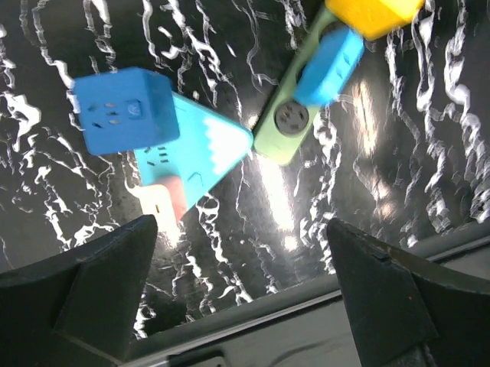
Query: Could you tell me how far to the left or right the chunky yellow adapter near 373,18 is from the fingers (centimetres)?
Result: 11.3 centimetres to the right
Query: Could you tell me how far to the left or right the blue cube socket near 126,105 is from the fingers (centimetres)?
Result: 8.8 centimetres to the left
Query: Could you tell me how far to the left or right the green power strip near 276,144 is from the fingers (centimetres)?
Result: 3.3 centimetres to the right
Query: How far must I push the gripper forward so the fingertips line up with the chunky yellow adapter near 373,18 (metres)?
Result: 0.201 metres
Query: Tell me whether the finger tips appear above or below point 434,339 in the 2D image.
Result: above
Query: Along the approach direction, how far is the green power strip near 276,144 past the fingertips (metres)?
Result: 0.151 metres
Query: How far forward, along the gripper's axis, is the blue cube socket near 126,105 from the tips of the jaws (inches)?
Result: 4.2 inches
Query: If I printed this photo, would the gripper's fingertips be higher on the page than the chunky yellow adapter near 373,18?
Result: no
